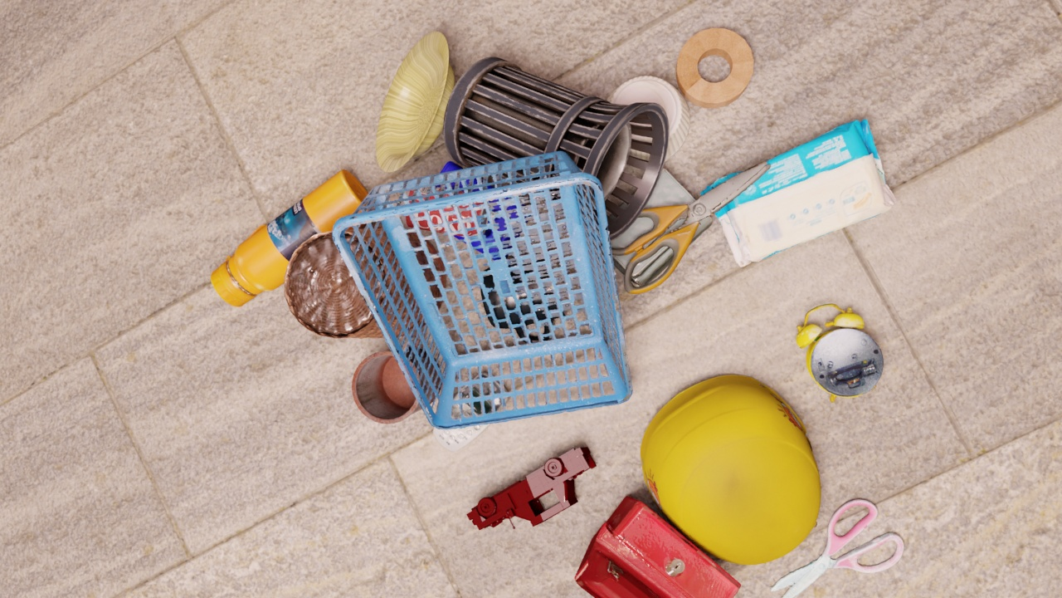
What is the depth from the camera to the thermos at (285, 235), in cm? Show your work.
Edge pixels: (351, 173), (224, 300)
True size across the line of sight ≈ 24.3 cm
Size in pixels = √((351 - 224)² + (300 - 173)²) = 180 px
Focal length ≈ 760 px
Distance = focal length · true size / size in pixels = 760 · 24.3 / 180 = 102.6 cm
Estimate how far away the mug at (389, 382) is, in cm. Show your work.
Edge pixels: (366, 357), (396, 422)
True size across the line of sight ≈ 9.3 cm
Size in pixels = √((396 - 366)² + (422 - 357)²) = 72 px
Distance = focal length · true size / size in pixels = 760 · 9.3 / 72 = 98.2 cm
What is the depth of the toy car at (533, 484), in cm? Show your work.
Edge pixels: (477, 527), (593, 459)
True size across the line of sight ≈ 17.3 cm
Size in pixels = √((593 - 477)² + (527 - 459)²) = 134 px
Distance = focal length · true size / size in pixels = 760 · 17.3 / 134 = 98.1 cm
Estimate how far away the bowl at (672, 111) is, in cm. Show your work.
Edge pixels: (620, 85), (681, 147)
True size across the line of sight ≈ 10.9 cm
Size in pixels = √((681 - 620)² + (147 - 85)²) = 87 px
Distance = focal length · true size / size in pixels = 760 · 10.9 / 87 = 95.2 cm
